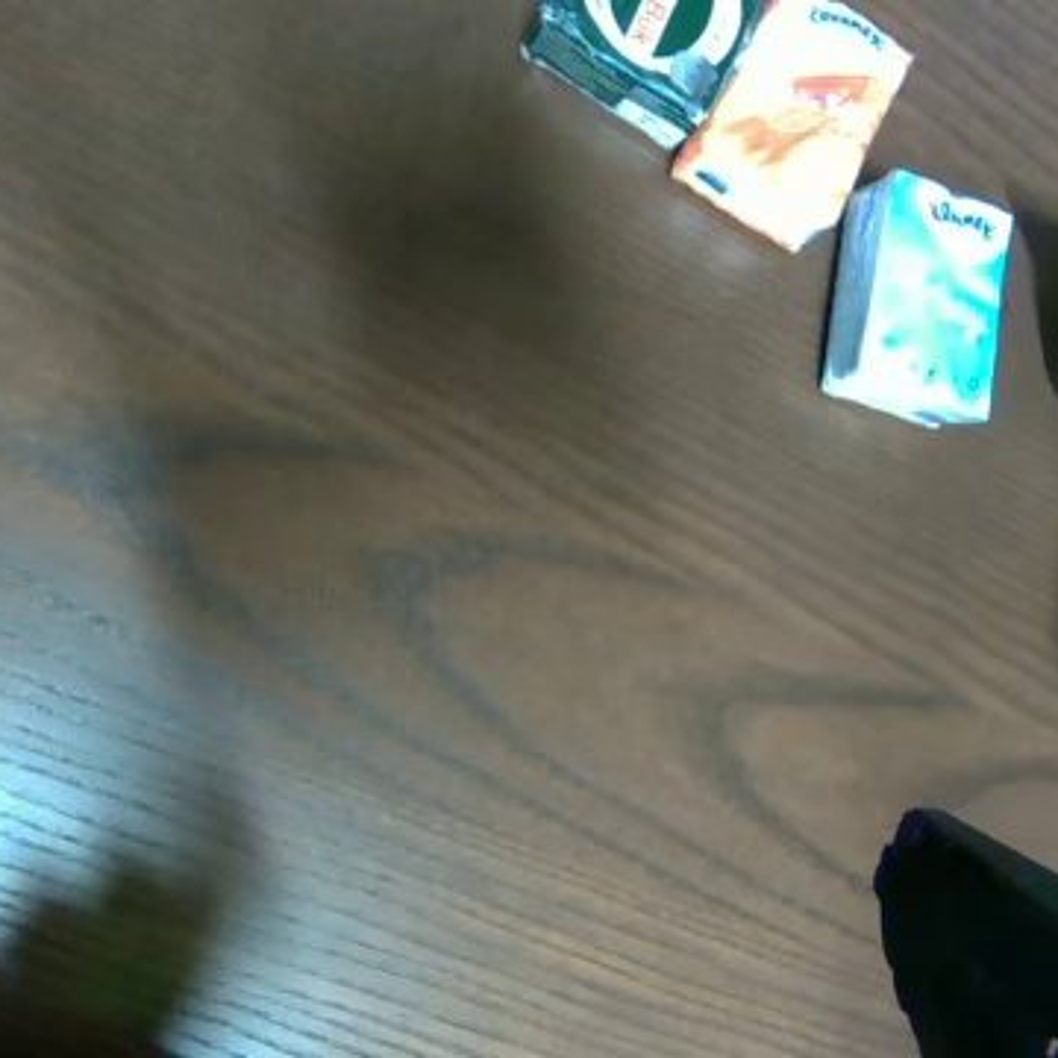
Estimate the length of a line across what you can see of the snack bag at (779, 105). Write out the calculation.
Physical span ≈ 5.0 cm
Edge pixels: (733, 77), (861, 155)
Span in the image = √((861 - 733)² + (155 - 77)²) = 150 px
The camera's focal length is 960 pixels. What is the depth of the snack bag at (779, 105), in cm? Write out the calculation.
Distance = focal length · physical span / span in the image = 960 · 5.0 / 150 = 32.0 cm
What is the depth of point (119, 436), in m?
0.27
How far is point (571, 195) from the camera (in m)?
0.31
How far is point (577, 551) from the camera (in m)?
0.30
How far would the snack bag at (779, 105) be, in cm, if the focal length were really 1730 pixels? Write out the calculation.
Distance = focal length · physical span / span in the image = 1730 · 5.0 / 150 = 57.7 cm
